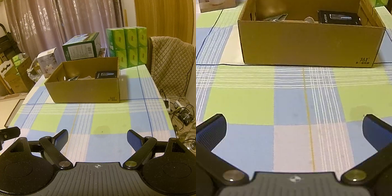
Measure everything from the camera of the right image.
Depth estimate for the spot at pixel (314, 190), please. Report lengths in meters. 0.059
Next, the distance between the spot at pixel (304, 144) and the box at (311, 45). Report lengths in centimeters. 22.1
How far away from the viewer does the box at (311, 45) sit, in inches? 18.2
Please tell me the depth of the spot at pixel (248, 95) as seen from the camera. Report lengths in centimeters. 45.6
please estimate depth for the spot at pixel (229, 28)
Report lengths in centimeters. 60.5
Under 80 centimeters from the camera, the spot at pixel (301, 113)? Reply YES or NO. YES
